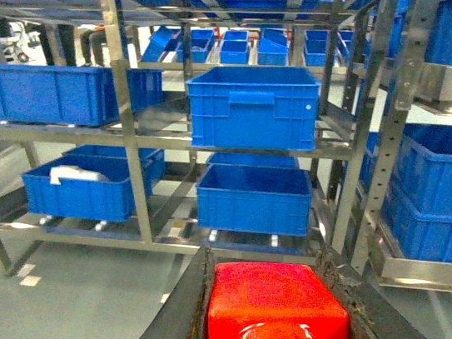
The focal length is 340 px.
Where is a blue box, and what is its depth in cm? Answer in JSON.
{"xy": [12, 92], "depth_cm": 104.0}
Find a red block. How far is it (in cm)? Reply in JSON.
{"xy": [276, 321], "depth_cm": 7.0}
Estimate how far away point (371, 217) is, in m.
1.060
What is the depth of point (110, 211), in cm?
128.9
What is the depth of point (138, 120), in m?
1.000
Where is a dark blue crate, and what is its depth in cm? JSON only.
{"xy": [428, 236], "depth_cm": 95.3}
